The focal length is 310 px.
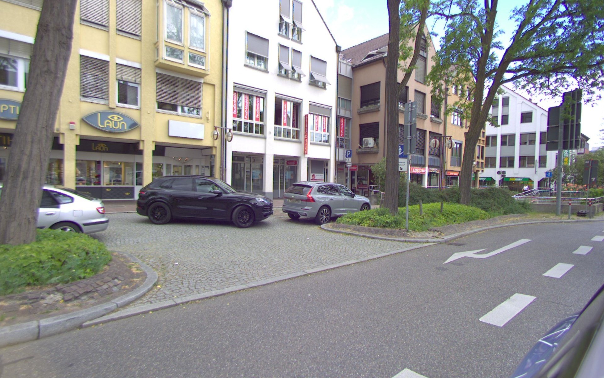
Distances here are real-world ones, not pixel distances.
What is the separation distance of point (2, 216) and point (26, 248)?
617 mm

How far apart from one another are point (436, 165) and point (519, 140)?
87.4 feet

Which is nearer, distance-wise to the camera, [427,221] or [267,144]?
[427,221]

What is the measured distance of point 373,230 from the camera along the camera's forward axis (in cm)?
961

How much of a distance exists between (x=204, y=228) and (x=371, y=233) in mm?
5353

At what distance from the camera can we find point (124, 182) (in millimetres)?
17861

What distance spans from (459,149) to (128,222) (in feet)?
112

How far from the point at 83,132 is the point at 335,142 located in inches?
658

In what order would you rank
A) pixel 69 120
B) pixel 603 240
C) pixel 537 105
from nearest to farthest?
pixel 603 240 → pixel 69 120 → pixel 537 105

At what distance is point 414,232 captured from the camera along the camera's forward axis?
30.1 feet

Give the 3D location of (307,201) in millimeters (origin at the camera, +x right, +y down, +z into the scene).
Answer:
(364, 587, 12138)

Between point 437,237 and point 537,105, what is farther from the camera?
point 537,105

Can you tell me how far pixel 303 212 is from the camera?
478 inches

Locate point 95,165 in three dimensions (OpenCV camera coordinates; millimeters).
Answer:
(-11329, -1058, 17478)

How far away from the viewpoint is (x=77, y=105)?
550 inches

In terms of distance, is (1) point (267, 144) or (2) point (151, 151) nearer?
(2) point (151, 151)

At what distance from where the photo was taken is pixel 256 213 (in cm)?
1100

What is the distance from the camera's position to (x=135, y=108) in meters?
15.6

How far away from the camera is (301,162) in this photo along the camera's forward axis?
2282 centimetres

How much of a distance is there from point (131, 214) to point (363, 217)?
30.9 ft

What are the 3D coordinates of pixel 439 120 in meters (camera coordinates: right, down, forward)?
(13.98, -6.18, 30.88)

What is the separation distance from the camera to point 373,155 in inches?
1046

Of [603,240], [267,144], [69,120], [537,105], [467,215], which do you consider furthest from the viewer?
[537,105]
